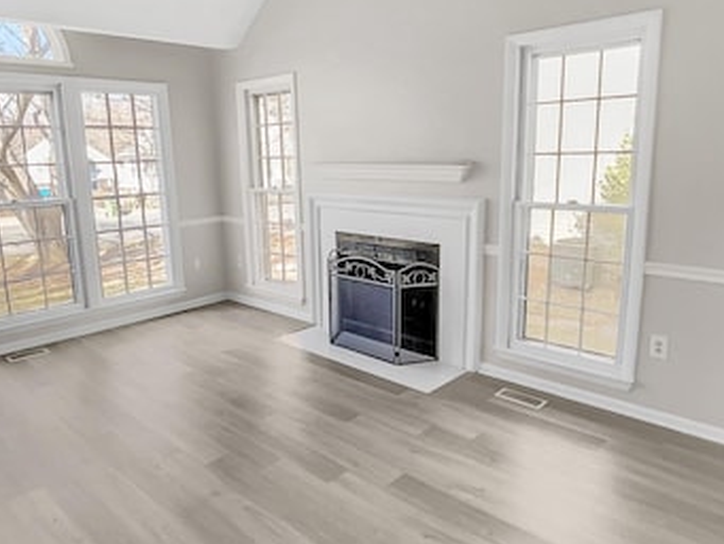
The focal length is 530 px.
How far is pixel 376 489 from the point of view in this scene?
7.84 ft

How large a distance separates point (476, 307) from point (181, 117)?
3.25m

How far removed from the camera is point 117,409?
3.13m

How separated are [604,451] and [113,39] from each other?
4602 millimetres

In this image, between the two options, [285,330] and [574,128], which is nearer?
[574,128]

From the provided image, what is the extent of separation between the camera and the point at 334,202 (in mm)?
4158

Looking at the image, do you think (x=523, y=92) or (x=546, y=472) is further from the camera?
(x=523, y=92)

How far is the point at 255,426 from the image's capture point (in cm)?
293

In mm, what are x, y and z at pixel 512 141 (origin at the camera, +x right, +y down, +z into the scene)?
(879, -771, 3169)

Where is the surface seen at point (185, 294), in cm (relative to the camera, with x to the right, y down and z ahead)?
(-175, 22, 518)

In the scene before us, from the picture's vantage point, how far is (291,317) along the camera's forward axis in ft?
16.0

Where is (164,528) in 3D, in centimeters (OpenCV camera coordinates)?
(-80, 103, 214)

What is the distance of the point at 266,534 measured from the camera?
2.11m

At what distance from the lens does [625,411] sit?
303 centimetres

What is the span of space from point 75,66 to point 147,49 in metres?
0.66

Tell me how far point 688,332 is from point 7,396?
13.0ft

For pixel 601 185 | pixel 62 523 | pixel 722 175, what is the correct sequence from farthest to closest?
pixel 601 185 > pixel 722 175 > pixel 62 523

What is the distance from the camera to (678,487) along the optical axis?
240 cm

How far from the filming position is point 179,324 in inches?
187

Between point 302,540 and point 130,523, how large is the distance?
720 mm

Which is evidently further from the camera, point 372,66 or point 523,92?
point 372,66

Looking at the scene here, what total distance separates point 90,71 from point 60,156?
2.43 feet

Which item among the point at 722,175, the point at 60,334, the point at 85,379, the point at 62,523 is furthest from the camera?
the point at 60,334
